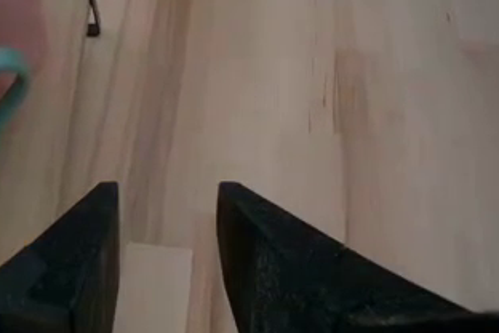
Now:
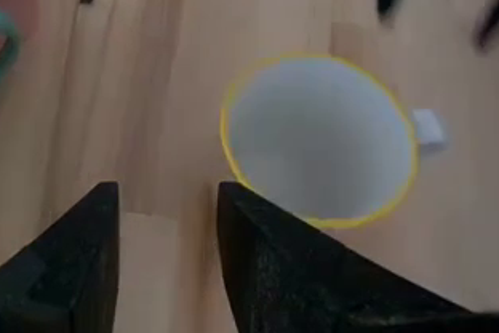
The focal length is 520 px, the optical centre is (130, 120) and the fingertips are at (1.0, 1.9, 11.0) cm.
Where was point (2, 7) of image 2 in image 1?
[11, 46]
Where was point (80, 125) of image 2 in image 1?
[89, 156]
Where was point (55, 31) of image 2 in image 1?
[63, 66]
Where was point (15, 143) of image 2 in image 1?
[25, 177]
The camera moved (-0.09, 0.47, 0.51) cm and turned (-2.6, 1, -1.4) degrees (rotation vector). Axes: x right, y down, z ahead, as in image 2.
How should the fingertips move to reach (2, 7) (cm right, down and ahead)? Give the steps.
Same point in image 1: (11, 46)
Lens distortion: small
Without the rotation = (11, 46) rotated by (2.6, -1, 1.4) degrees = (3, 18)
Disparity in y = 18 − 7 = 11 px
Pixels from centre = 18 − 120 = -102 px
Depth = (focal length × move down − pixels from centre × move ahead) ÷ disparity = (520 × 0.47 − (-102) × 0.51) ÷ 11 = (244.4 − (-52.02)) ÷ 11 = 296.42 ÷ 11 = 26.9 cm
Right of the camera = (x − centre x) × depth ÷ focal length = (2 − 130) × 26.9 ÷ 520 = -6.6 cm
Down from the camera = (y − centre y) × depth ÷ focal length = (7 − 120) × 26.9 ÷ 520 = -5.8 cm
Offset = (right, down, depth) − fingertips = (-6.6, -5.8, 26.9) − (1.0, 1.9, 11.0) = (-7.6, -7.7, 15.9) cm
If I closed now, would that point be between the fingertips? no
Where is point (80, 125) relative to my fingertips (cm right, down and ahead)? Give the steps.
Same point in image 1: (89, 156)
Lens distortion: small
Without the rotation = (89, 156) rotated by (2.6, -1, 1.4) degrees = (79, 131)
Disparity in y = 131 − 125 = 6 px, too small to triangulate
Depth ≈ 34.7 cm
Right of the camera = (x − centre x) × depth ÷ focal length = (80 − 130) × 34.7 ÷ 520 = -3.3 cm
Down from the camera = (y − centre y) × depth ÷ focal length = (125 − 120) × 34.7 ÷ 520 = 0.3 cm
Offset = (right, down, depth) − fingertips = (-3.3, 0.3, 34.7) − (1.0, 1.9, 11.0) = (-4.3, -1.6, 23.7) cm
If I closed now, would that point be between the fingertips? no
